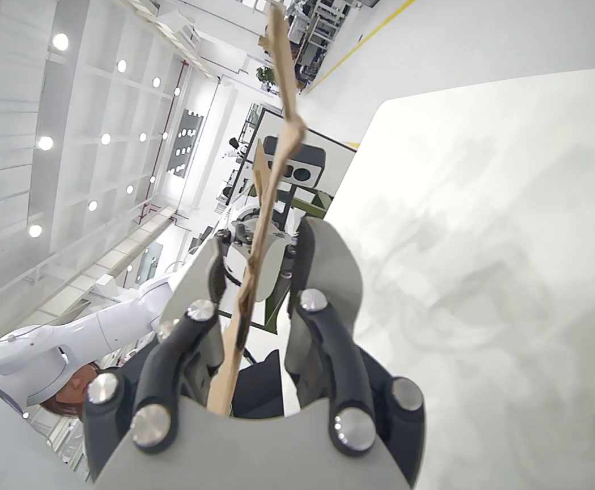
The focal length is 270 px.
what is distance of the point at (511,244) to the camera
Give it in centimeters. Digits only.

23

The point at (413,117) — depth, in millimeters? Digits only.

418

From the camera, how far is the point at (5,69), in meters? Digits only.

2.62

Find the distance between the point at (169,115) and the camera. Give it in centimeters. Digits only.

566

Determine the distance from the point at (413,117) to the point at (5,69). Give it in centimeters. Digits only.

483

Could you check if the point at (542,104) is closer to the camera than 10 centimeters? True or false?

False

